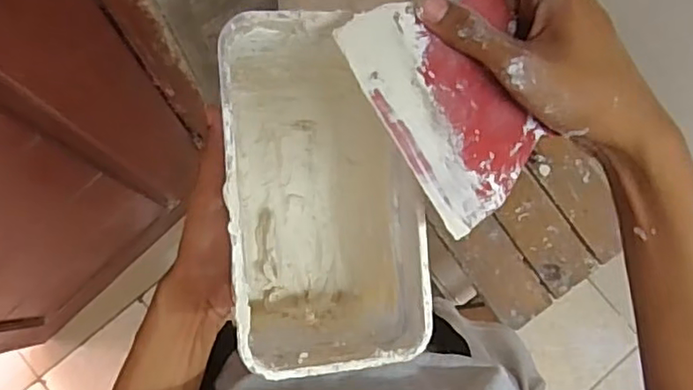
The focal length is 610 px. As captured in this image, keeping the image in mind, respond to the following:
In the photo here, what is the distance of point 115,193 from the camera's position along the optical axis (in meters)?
1.108

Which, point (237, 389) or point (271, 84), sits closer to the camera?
point (237, 389)

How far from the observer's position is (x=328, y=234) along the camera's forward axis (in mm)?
471

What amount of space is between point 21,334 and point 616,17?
1363 mm

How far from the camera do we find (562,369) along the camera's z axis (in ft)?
4.982

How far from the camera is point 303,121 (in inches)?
18.40

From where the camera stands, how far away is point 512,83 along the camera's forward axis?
32.1cm

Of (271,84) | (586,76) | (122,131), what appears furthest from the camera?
(122,131)

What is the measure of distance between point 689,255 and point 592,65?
0.116 metres

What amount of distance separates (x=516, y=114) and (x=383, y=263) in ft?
0.411

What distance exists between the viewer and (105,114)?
2.390 feet

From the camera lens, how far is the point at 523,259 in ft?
3.523

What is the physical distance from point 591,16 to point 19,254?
911 millimetres

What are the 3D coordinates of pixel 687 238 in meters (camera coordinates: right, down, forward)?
(0.182, 0.023, 0.334)

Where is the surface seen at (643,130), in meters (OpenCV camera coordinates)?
(0.152, -0.033, 0.320)

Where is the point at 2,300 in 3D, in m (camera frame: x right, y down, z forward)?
(-0.574, 0.176, 0.995)

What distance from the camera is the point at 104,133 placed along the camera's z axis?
2.473 ft

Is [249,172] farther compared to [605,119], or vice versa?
[249,172]

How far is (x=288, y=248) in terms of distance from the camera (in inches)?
18.20

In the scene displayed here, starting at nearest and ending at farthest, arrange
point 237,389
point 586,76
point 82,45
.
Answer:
point 586,76 → point 237,389 → point 82,45

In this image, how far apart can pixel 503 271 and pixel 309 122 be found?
694 millimetres

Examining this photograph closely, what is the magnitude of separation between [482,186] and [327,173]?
16.4 centimetres
